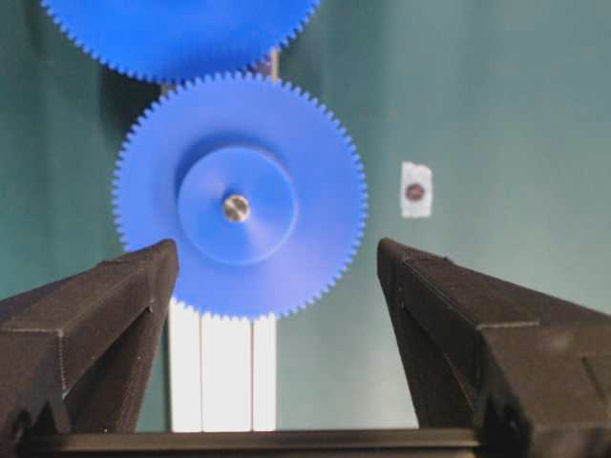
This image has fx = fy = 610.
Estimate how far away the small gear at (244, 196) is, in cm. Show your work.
True size ~ 12.3 cm
Edge pixels: (153, 107), (333, 284)
Size in the image = sqrt((333 - 153)**2 + (284 - 107)**2) = 252 px
Distance from the camera = focal length * true size / size in the image = 610 * 12.3 / 252 = 29.8 cm
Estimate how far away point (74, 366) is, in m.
0.099
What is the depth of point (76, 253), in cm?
37.1
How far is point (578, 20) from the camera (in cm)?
34.1
